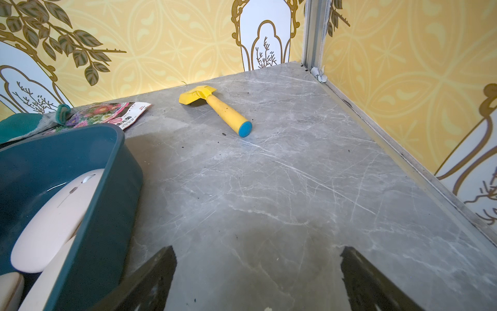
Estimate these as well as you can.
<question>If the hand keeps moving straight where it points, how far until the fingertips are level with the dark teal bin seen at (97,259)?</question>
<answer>19 millimetres.</answer>
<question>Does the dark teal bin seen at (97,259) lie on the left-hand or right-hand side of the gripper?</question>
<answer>Left.</answer>
